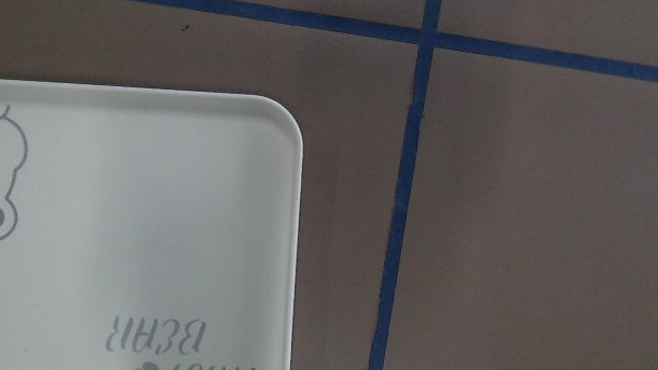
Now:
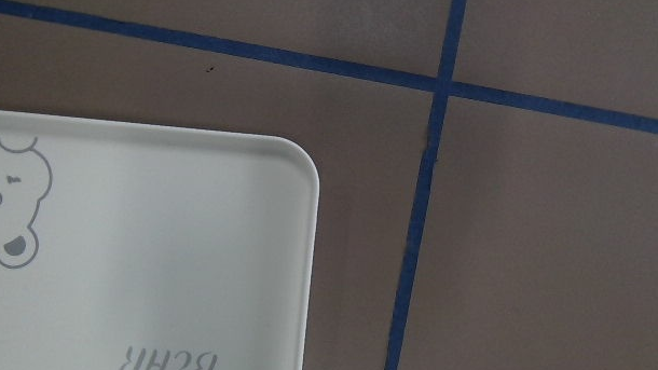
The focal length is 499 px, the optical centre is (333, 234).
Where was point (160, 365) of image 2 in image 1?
[148, 334]
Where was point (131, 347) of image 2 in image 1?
[117, 317]
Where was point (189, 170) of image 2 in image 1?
[168, 134]
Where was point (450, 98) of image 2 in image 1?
[435, 50]
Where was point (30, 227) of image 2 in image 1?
[8, 198]
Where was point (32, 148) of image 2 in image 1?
[5, 116]
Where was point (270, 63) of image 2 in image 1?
[247, 19]
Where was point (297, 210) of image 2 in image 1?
[281, 172]
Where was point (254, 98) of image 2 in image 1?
[232, 57]
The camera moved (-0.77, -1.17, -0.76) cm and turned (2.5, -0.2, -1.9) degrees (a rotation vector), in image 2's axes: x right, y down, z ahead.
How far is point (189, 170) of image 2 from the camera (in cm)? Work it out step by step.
Match in image 1: (168, 134)
Lens distortion: small
Corrected for the turn = (168, 134) rotated by (-2.5, 0.2, 1.9) degrees = (174, 151)
Parallax in y = 151 - 170 = -19 px
Pixels from centre = 151 - 234 = -83 px
Depth = (focal length * move down - pixels from centre * move ahead) / parallax = (499 * (-1.17) - (-83) * (-0.76)) / (-19) = (-583.83 - 63.08) / (-19) = -646.91 / (-19) = 34.0 cm
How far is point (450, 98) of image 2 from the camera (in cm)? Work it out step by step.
Match in image 1: (435, 50)
Lens distortion: small
Corrected for the turn = (435, 50) rotated by (-2.5, 0.2, 1.9) degrees = (441, 78)
Parallax in y = 78 - 98 = -20 px
Pixels from centre = 78 - 234 = -156 px
Depth = (focal length * move down - pixels from centre * move ahead) / parallax = (499 * (-1.17) - (-156) * (-0.76)) / (-20) = (-583.83 - 118.56) / (-20) = -702.39 / (-20) = 35.1 cm
